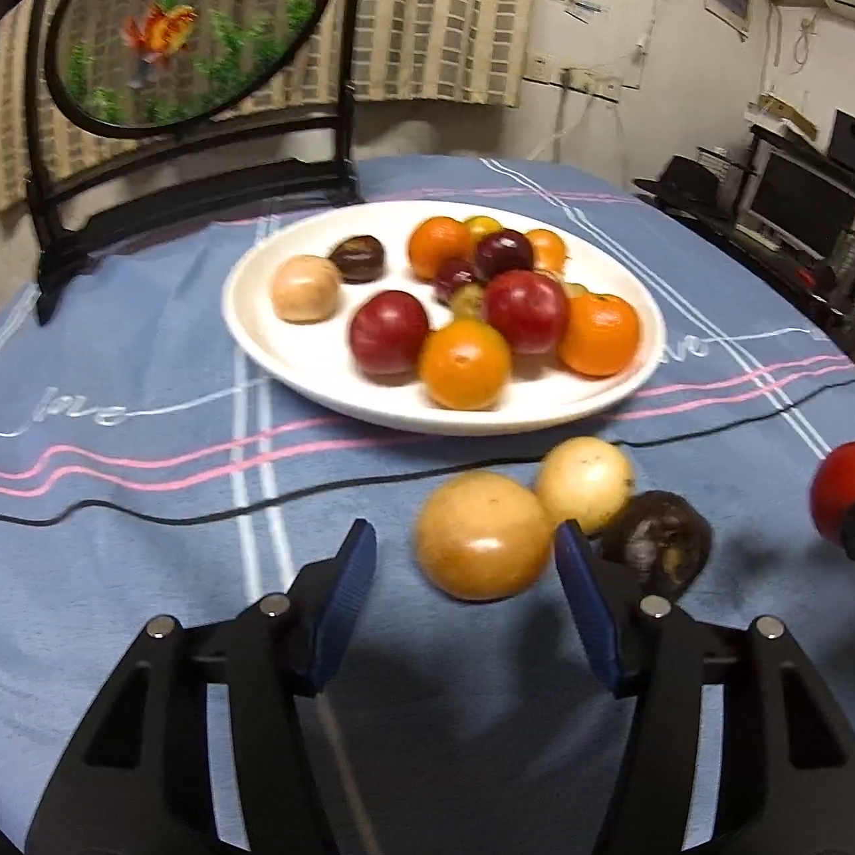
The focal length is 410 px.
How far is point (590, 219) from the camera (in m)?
0.383
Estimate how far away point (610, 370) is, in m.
0.193
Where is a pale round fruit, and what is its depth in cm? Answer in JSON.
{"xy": [481, 532], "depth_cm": 11.9}
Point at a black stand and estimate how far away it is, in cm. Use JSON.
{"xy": [304, 175], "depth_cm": 34.0}
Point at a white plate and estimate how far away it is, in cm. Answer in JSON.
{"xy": [311, 358], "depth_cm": 19.2}
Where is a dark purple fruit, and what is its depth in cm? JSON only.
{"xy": [503, 250], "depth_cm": 18.7}
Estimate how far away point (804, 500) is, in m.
0.166
